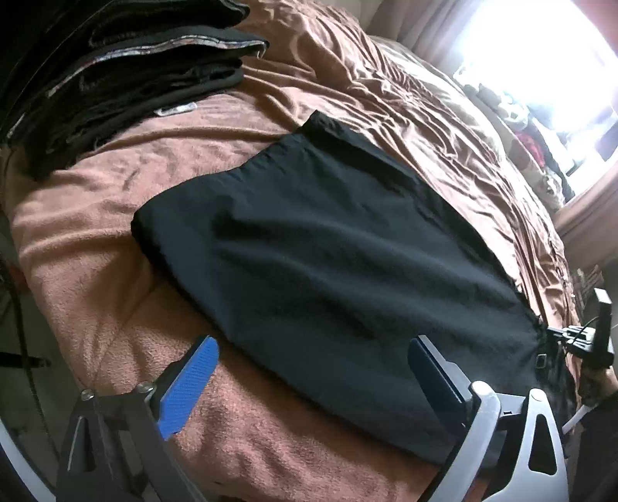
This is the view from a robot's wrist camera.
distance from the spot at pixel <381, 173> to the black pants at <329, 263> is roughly 12.9 cm
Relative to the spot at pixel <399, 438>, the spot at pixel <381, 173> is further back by 10.8 cm.
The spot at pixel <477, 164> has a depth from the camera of 43.2 cm.
